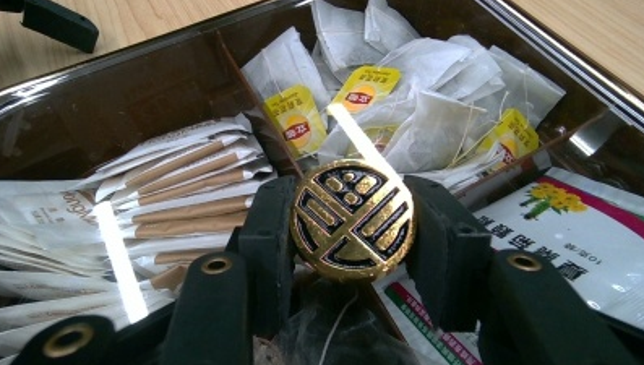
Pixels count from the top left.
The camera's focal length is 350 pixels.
I want the depth gap: how far behind pixel (474, 106) is pixel (214, 117)? Reply in plain English.
Answer: The depth gap between pixel (474, 106) and the farther pixel (214, 117) is 4.4 cm.
What is the Euclidean distance between pixel (81, 214) and pixel (599, 145)? Reply in plain English.
Answer: The real-world distance between pixel (81, 214) and pixel (599, 145) is approximately 21.7 cm.
State how much farther from the camera pixel (599, 145) is than pixel (382, 320). Reply in plain English.
Answer: The extra depth of pixel (599, 145) over pixel (382, 320) is 4.5 cm.
Please give distance of pixel (474, 106) from pixel (214, 117). Reply in plain English.
Answer: Measured in 3D, the distance from pixel (474, 106) to pixel (214, 117) is 13.4 cm.
depth of pixel (86, 221)
Reply in plain English.
Answer: In this image, the depth of pixel (86, 221) is roughly 13.5 cm.
Checking: how far is pixel (18, 226) from my camera right now? Reply in plain English.
Answer: The photo places pixel (18, 226) at a depth of 13.0 cm.
please estimate depth for pixel (81, 214)
Reply in plain English.
Answer: Pixel (81, 214) sits 13.9 cm from the camera.
